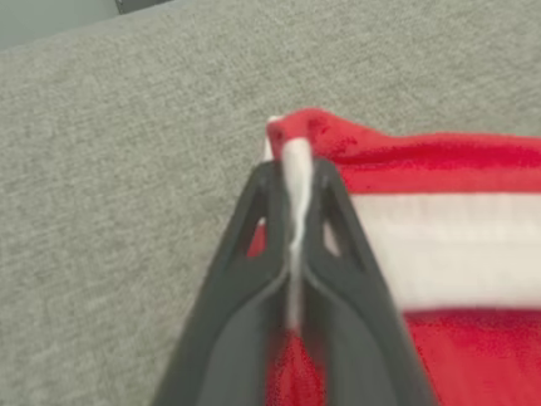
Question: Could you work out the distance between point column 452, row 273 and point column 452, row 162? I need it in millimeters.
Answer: 23 millimeters

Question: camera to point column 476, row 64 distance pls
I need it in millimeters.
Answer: 134 millimeters

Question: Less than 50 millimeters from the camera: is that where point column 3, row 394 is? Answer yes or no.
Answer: no

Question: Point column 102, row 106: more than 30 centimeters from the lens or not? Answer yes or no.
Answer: no

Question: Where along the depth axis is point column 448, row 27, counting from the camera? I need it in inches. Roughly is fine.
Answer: 6 inches

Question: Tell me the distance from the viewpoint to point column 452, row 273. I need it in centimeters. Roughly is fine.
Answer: 10 centimeters

